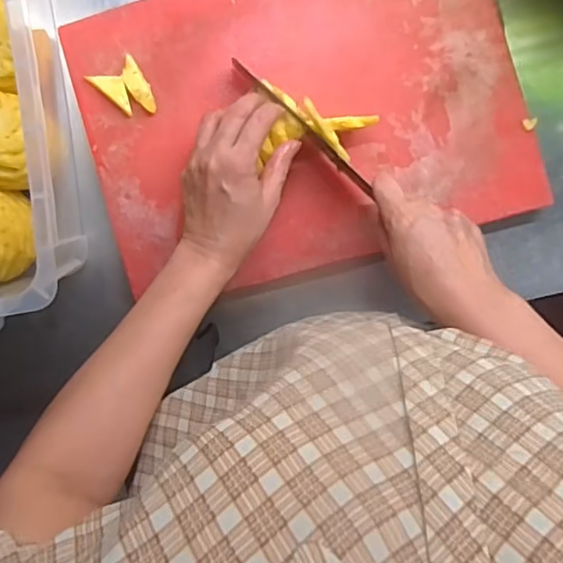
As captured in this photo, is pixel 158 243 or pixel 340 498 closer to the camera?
pixel 340 498

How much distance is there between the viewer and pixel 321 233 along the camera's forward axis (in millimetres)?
559

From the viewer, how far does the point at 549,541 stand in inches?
9.70

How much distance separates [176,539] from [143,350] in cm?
22.5

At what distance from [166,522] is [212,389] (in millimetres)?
203

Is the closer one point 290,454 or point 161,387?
point 290,454

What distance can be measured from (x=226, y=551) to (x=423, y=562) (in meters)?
0.07

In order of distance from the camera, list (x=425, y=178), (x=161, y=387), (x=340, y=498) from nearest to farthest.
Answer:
(x=340, y=498) < (x=161, y=387) < (x=425, y=178)

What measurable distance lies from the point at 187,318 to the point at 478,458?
24.4 centimetres

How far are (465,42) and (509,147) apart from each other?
0.343 ft

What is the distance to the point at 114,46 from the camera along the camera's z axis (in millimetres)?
506

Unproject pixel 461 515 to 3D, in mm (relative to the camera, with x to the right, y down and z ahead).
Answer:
(65, 87, 252)

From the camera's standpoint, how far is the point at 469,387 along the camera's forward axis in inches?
12.79

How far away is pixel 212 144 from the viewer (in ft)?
1.50

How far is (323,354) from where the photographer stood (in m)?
0.33

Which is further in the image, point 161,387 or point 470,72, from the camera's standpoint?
point 470,72

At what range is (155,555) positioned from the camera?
0.22 metres

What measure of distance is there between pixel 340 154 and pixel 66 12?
0.31 meters

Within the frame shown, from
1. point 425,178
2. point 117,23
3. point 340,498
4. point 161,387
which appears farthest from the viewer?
point 425,178

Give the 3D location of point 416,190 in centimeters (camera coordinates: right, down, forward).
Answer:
(12.2, -8.8, 55.7)

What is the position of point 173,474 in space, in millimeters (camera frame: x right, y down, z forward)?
(-48, 81, 255)

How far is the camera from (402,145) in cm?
55.0

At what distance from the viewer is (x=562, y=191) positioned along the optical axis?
1.949 ft
